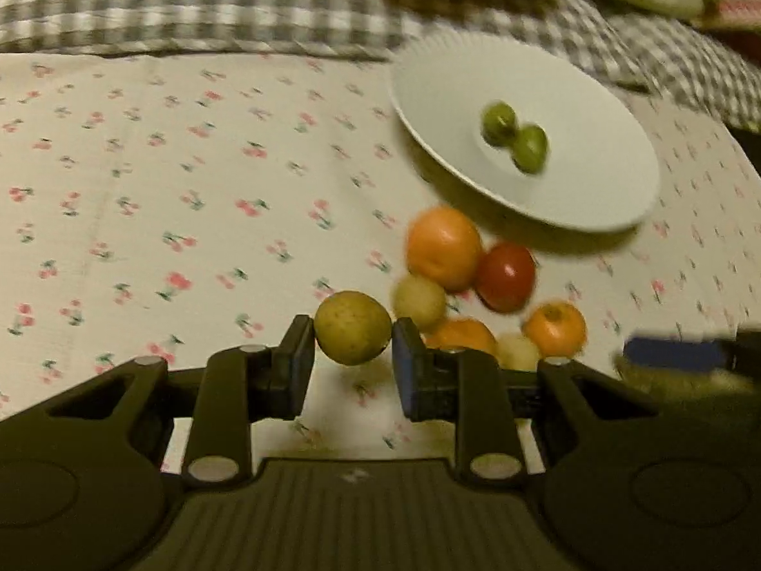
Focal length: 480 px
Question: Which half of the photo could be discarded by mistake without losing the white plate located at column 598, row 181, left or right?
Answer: left

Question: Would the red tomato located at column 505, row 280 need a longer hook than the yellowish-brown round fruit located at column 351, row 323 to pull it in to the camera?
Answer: yes

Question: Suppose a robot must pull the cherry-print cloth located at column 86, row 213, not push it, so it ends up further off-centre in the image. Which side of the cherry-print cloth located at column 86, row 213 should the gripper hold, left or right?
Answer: left

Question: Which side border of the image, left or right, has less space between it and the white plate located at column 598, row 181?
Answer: right

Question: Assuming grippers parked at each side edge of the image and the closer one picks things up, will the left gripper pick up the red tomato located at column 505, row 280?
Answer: no

